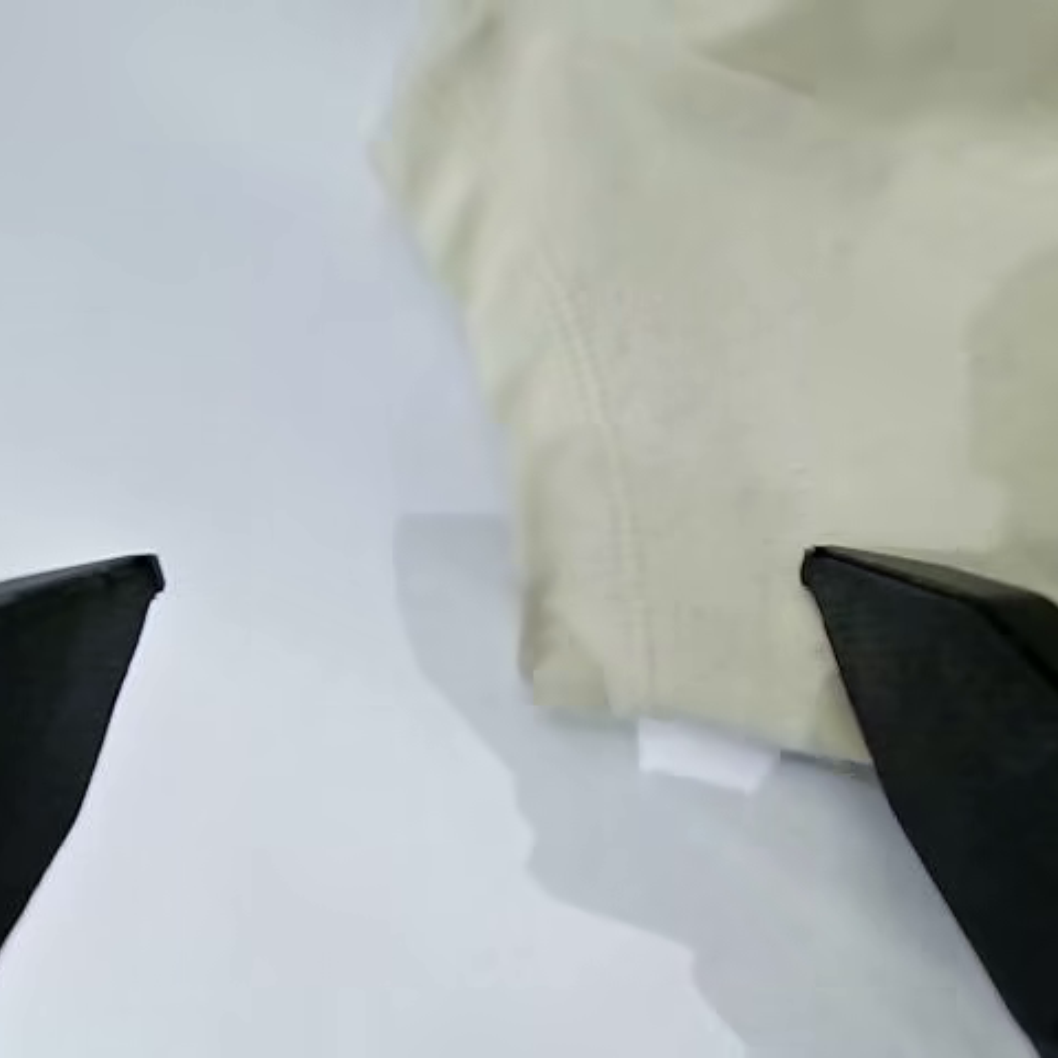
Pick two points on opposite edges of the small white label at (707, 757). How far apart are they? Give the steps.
True size ≈ 2.3 cm
Opposite edges: (639, 742), (770, 771)
Size in the image = √((770 - 639)² + (771 - 742)²) = 134 px
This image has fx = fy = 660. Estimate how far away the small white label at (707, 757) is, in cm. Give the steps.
Depth = focal length × true size / size in the image = 660 × 2.3 / 134 = 11.3 cm
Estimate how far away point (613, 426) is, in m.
0.110
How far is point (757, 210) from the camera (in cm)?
11.5
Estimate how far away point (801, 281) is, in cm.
11.1
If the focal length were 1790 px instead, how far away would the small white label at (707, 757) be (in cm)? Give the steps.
Depth = focal length × true size / size in the image = 1790 × 2.3 / 134 = 30.7 cm
